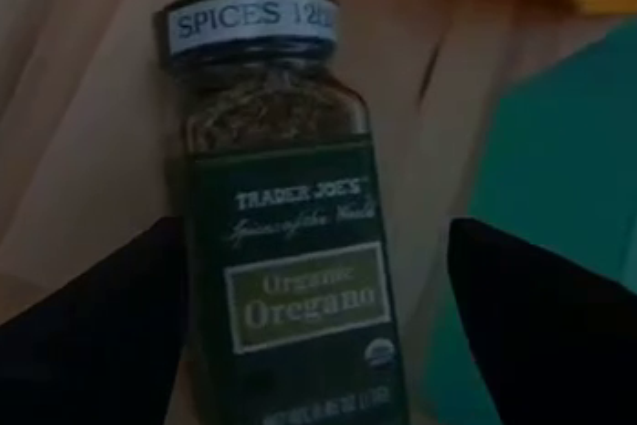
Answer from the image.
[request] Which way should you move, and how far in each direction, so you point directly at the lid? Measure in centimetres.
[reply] left: 1.1, up: 3.5
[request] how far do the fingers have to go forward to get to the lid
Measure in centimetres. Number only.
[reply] 3.0
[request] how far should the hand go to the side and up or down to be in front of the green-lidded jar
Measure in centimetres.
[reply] left: 0.6, down: 1.9
